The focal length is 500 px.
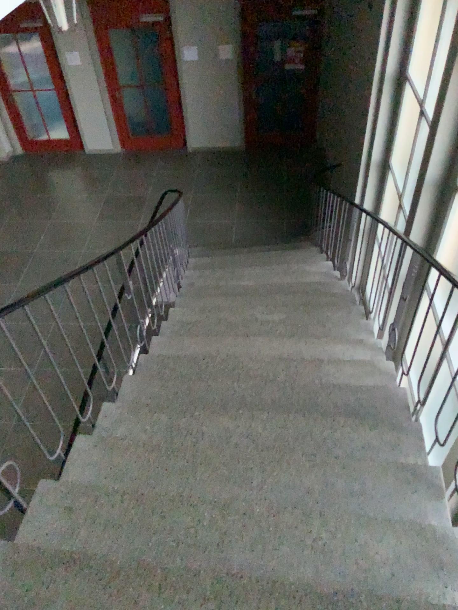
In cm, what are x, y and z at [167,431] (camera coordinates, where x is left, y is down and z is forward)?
(30, 64, 244)

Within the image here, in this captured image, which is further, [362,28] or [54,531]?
[362,28]

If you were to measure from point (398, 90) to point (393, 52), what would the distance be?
1.04 feet

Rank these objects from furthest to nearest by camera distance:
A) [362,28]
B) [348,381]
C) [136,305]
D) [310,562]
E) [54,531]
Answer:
1. [362,28]
2. [136,305]
3. [348,381]
4. [54,531]
5. [310,562]

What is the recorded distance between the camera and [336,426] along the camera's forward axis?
250cm

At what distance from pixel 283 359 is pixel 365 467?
3.68 feet

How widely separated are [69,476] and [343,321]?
2.39 metres

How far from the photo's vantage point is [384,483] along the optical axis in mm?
2100

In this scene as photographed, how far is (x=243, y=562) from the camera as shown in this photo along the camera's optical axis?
5.50 ft

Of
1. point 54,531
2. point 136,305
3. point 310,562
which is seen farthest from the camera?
point 136,305

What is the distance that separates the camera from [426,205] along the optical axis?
329cm

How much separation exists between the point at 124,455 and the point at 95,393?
460 mm

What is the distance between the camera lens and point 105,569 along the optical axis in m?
1.62

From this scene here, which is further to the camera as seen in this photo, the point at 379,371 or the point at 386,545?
the point at 379,371

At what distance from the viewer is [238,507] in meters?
1.91

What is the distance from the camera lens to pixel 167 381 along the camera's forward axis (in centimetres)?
293

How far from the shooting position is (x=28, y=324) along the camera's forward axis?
73.7 inches

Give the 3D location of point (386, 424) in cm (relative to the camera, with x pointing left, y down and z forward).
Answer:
(-79, 63, 252)

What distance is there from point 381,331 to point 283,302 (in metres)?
0.95

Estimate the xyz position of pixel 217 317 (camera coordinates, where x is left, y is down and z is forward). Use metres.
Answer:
(0.09, 0.15, 4.02)

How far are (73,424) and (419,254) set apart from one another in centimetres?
200

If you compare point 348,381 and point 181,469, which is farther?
point 348,381

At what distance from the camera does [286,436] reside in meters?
2.40
